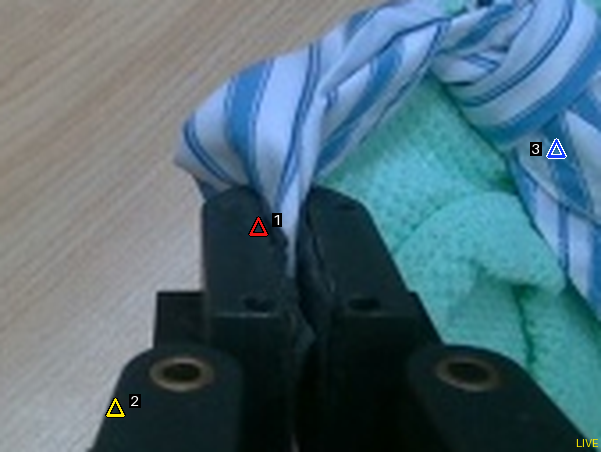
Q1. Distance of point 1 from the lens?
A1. 92 millimetres

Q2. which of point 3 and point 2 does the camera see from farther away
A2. Point 3

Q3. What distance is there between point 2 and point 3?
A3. 75 millimetres

